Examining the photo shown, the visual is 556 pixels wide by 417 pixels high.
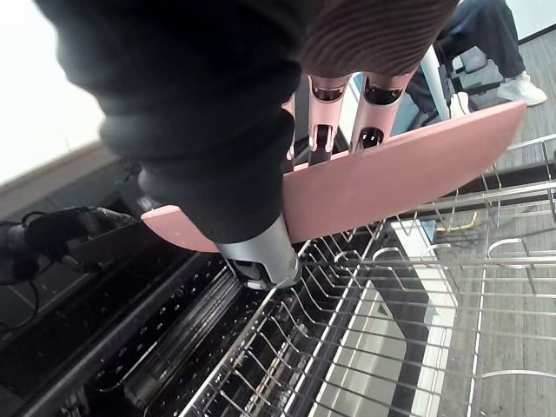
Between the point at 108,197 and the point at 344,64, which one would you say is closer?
the point at 344,64

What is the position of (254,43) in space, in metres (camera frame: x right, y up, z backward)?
(-0.003, 0.030, -0.045)

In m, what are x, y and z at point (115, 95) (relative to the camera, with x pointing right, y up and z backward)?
(-0.027, 0.021, -0.045)

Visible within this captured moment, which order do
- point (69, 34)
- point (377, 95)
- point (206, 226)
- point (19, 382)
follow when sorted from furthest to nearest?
point (19, 382), point (377, 95), point (206, 226), point (69, 34)

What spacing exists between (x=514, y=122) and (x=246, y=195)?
0.104 m

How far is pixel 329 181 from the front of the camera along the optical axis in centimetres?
9.9

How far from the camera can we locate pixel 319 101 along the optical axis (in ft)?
0.389

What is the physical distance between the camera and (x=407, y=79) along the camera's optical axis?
94 mm

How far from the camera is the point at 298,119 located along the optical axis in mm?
423

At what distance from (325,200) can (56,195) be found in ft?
0.684

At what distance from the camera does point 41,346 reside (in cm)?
17.9

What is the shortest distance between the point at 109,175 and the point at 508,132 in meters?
0.257

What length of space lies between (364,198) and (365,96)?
0.046m

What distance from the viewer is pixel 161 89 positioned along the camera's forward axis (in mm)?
43

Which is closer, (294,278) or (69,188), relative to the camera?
(294,278)

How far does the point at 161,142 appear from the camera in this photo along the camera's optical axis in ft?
0.161

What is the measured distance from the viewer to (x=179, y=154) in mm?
51

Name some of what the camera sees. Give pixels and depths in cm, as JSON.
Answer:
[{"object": "plate", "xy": [408, 179], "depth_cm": 10.1}]
